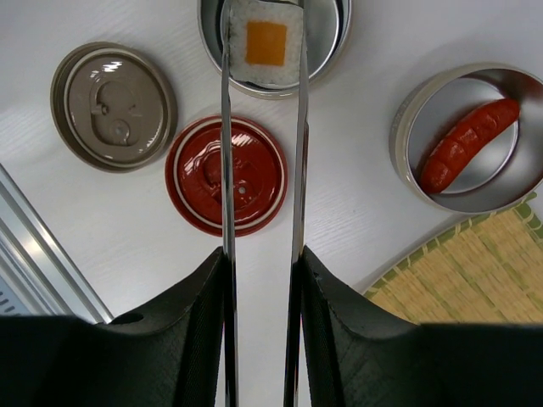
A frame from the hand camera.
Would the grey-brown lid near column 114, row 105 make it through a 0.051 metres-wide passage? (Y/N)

N

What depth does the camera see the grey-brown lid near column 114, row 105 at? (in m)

0.313 metres

